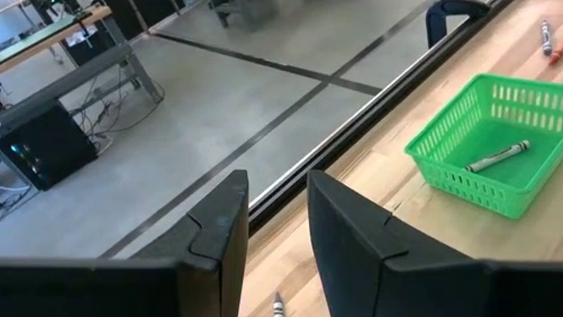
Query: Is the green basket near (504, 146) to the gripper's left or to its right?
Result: Right
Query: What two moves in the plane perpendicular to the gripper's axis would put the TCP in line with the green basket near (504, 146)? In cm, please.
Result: Right by 26.8 centimetres / down by 10.1 centimetres
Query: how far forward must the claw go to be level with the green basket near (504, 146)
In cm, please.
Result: 26.7 centimetres
